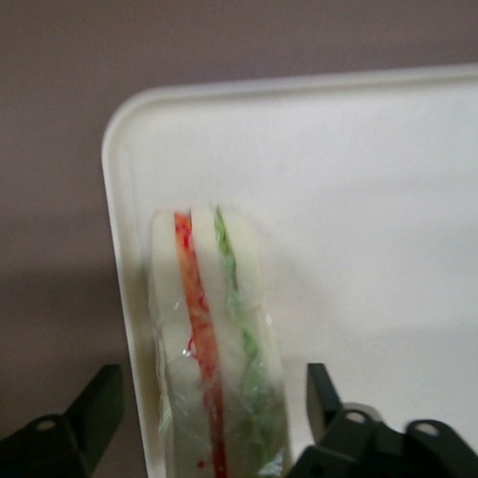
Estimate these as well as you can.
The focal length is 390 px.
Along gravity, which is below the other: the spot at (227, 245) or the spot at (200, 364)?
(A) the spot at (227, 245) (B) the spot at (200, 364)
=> (A) the spot at (227, 245)
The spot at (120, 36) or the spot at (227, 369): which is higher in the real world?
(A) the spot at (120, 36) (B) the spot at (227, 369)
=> (B) the spot at (227, 369)
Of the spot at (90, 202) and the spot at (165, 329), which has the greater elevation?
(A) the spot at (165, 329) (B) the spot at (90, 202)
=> (A) the spot at (165, 329)
